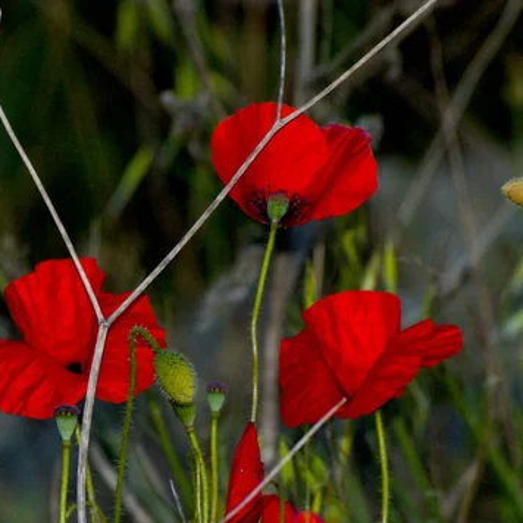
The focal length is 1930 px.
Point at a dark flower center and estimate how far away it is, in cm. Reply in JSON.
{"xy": [290, 213], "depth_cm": 55.7}
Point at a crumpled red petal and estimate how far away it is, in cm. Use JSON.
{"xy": [15, 378], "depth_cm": 52.9}
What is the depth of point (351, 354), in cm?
53.9
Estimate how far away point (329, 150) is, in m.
0.551
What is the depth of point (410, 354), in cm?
53.3
